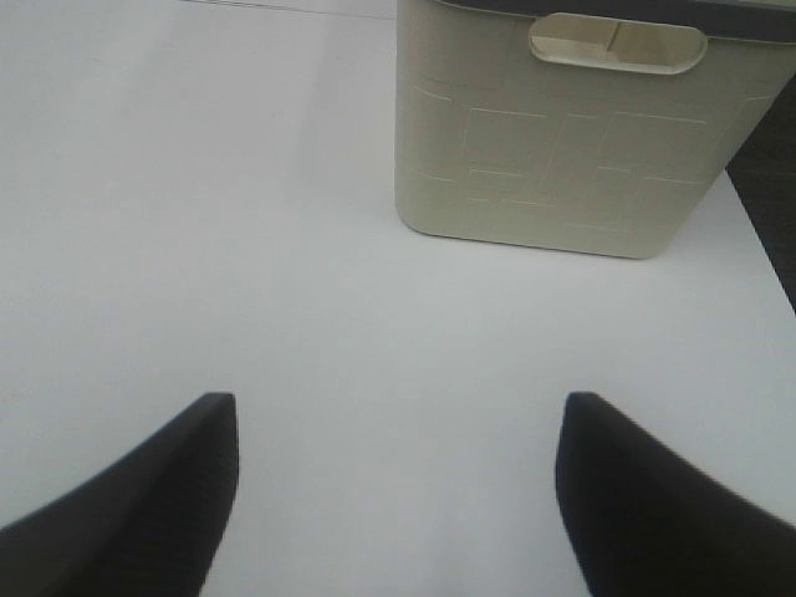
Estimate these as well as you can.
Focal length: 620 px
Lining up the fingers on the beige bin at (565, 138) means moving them 11 cm to the right and 2 cm up.
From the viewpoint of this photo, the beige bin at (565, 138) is 38 cm away.
